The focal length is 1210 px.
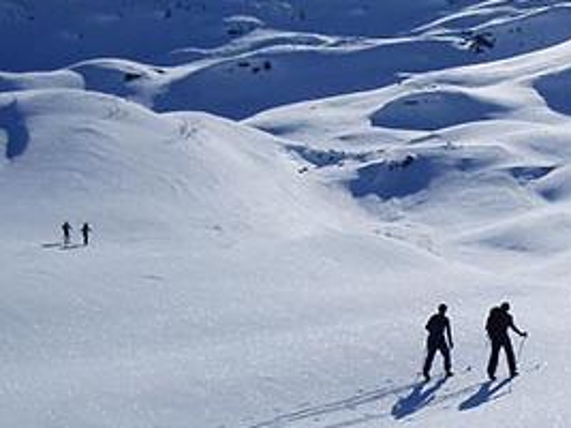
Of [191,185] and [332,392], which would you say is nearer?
[332,392]

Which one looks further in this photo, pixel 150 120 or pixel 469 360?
pixel 150 120

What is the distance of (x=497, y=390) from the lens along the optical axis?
50.4ft

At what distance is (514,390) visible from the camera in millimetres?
15048

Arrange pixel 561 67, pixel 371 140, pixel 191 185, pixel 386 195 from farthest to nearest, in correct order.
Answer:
pixel 561 67, pixel 371 140, pixel 386 195, pixel 191 185

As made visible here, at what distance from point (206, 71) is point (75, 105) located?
30551mm

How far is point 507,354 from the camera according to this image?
16.2 metres

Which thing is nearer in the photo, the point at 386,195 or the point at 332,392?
the point at 332,392

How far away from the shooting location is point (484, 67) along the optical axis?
7678 centimetres

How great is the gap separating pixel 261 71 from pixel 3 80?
15.8 metres

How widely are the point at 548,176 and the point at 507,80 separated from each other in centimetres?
2450

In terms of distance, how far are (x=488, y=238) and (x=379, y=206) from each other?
8306 mm

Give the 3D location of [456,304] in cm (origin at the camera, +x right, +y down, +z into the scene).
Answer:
(327, 174, 2296)

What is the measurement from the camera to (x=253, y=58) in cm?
8040

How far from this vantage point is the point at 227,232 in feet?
111

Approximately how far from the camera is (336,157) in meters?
53.0

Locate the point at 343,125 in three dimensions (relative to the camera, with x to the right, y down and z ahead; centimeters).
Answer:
(298, -458, 6237)

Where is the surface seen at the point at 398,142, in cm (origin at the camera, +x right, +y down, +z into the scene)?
(542, -343, 5759)

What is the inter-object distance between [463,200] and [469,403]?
3156cm

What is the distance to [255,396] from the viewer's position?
15245 mm

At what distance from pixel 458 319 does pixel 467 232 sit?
20.2 meters

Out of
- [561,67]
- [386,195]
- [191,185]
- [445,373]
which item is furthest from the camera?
[561,67]

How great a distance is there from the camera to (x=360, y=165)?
2003 inches
